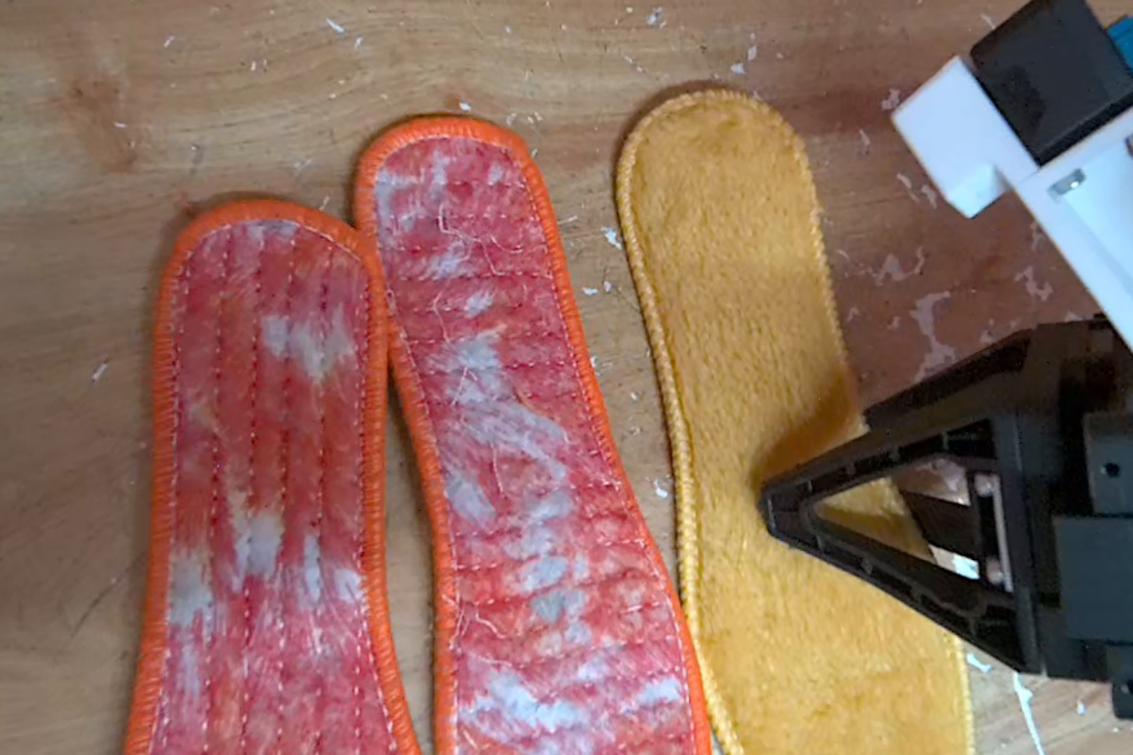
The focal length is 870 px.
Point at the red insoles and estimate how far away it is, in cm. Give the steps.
Location: (541, 540)
Edge pixels: (436, 606), (667, 571)
Size in the image = √((667 - 436)² + (606 - 571)²) = 234 px
Actual size ≈ 6.6 cm
Depth = focal length × actual size / size in the image = 870 × 6.6 / 234 = 24.5 cm
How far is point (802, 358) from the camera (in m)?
0.28
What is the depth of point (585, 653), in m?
0.24
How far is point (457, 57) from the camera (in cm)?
26.4
